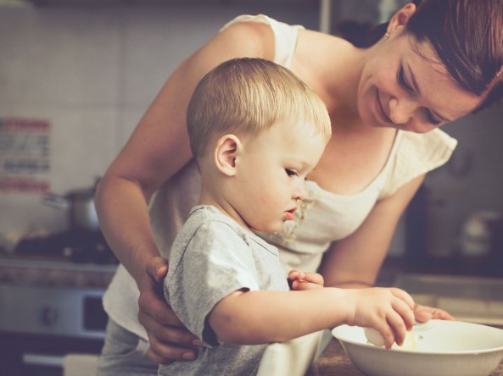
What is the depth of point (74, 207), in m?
2.240
